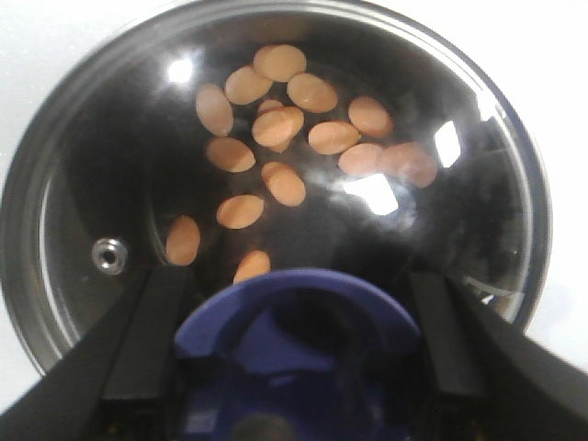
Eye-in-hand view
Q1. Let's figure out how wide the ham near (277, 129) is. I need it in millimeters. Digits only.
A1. 19

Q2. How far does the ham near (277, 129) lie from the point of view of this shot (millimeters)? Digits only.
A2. 220

